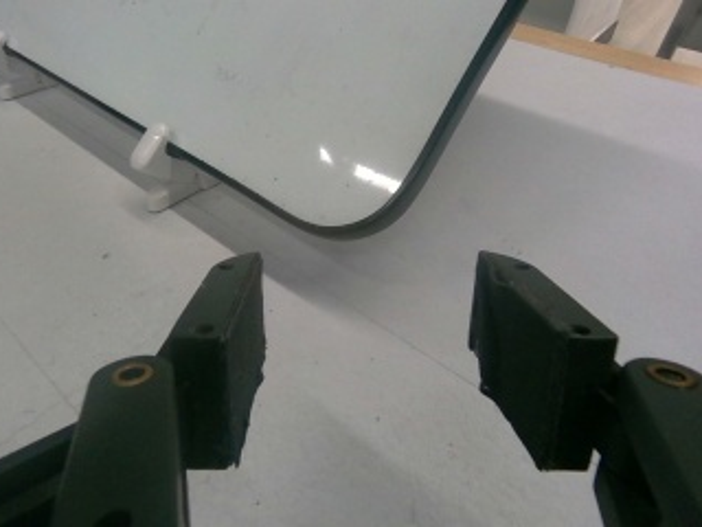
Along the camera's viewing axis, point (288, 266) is 196 mm out.
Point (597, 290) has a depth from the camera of 195 mm.
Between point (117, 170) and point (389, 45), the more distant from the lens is point (117, 170).
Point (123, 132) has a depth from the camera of 267 mm.
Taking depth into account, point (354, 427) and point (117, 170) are 183 mm apart.
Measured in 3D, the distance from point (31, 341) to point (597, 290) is 216 mm.
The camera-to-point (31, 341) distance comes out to 164 mm.
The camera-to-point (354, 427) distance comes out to 148 mm.
